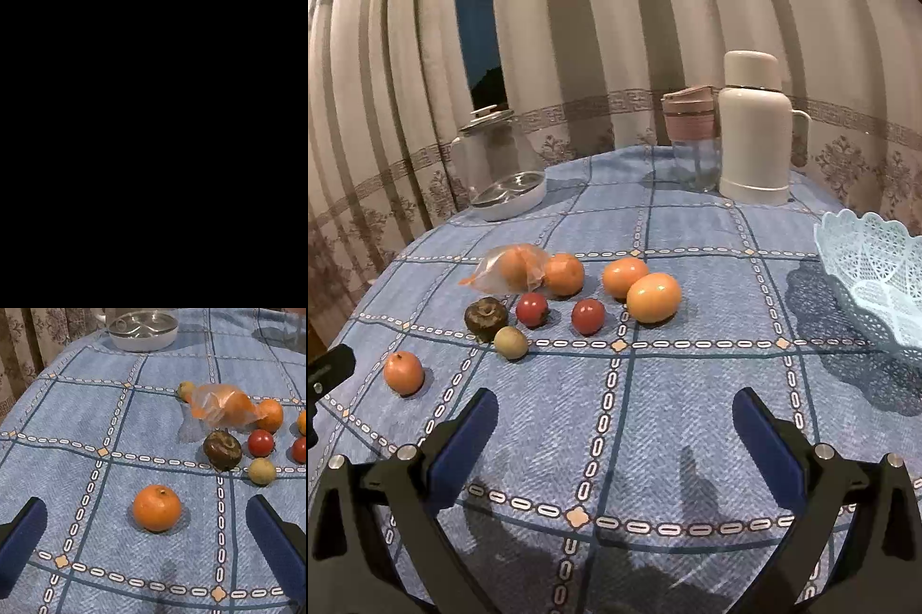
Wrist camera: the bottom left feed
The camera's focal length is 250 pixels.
estimated width of the lone orange at pixel (157,508) - 4.0 cm
depth to the table at pixel (76,420) - 30.8 cm
